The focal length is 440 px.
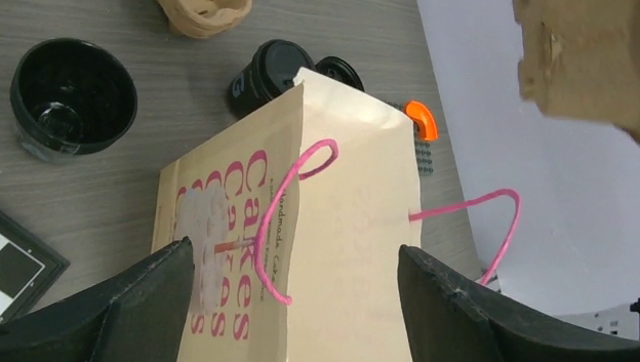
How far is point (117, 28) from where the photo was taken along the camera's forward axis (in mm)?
494

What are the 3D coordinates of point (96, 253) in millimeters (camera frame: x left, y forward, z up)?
(223, 430, -73)

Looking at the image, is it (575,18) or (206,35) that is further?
(206,35)

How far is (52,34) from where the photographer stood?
447mm

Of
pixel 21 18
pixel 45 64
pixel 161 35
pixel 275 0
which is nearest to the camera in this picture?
pixel 45 64

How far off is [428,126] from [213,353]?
2.042ft

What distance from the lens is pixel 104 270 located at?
431 mm

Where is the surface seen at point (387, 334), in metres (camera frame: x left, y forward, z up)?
(-0.046, 0.303, -0.106)

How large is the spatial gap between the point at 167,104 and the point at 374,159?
11.69 inches

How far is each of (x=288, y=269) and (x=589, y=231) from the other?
0.72 m

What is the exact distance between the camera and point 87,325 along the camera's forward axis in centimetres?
7.5

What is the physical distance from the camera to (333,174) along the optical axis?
0.970 ft

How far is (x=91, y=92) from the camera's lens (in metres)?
0.40

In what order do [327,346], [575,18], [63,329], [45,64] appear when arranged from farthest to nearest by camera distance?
[45,64] → [327,346] → [575,18] → [63,329]

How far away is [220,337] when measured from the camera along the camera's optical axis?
30.7 centimetres

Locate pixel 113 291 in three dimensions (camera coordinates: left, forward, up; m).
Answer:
(0.046, 0.095, -0.024)

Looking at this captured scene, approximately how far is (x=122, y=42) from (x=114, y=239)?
0.729 ft

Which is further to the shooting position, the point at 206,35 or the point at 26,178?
the point at 206,35

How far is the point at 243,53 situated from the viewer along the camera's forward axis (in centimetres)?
60.8

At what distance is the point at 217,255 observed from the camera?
33.4 cm

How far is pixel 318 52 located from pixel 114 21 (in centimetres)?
31.5

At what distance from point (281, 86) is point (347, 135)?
0.21 m

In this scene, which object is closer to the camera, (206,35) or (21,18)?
(21,18)
